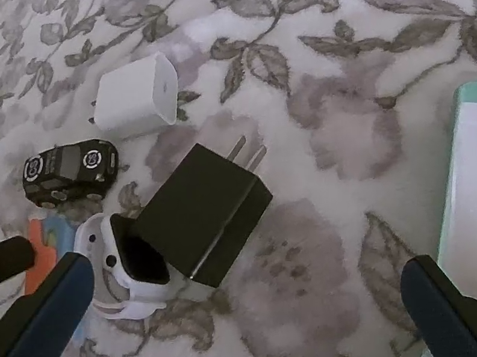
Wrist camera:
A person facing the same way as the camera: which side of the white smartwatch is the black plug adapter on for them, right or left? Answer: Right
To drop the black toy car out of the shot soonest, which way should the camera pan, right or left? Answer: Right
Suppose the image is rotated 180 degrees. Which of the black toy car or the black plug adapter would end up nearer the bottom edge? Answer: The black toy car
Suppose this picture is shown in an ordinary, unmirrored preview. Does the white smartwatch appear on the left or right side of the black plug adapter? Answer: Left
